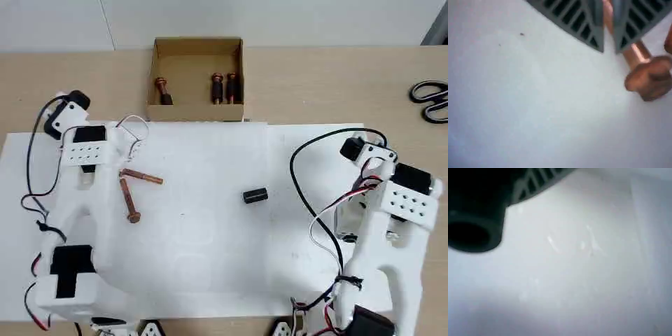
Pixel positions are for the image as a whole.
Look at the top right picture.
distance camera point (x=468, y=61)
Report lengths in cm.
The camera is 15.4 cm from point (x=468, y=61).
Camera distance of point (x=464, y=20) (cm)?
14.3 cm or so.
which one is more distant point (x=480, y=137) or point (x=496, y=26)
point (x=480, y=137)
